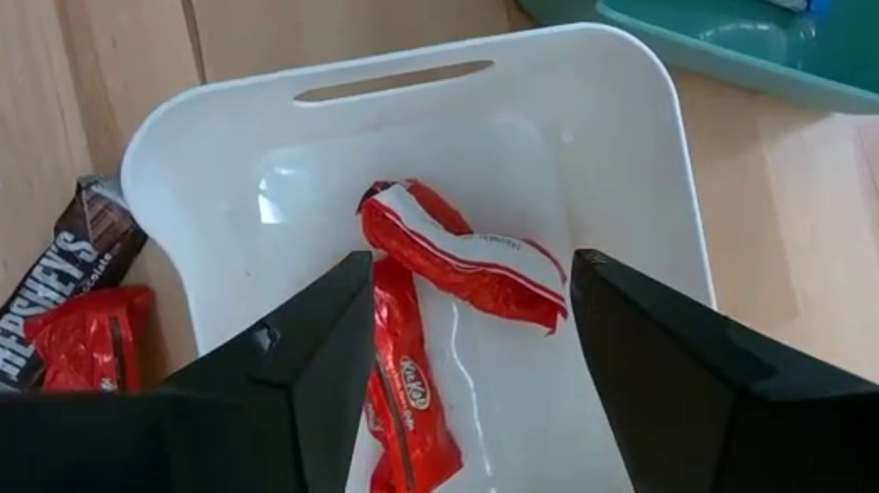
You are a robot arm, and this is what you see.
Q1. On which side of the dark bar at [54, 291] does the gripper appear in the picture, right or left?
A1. right

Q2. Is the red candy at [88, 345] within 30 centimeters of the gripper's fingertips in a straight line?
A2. yes

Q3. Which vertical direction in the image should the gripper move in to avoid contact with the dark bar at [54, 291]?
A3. up

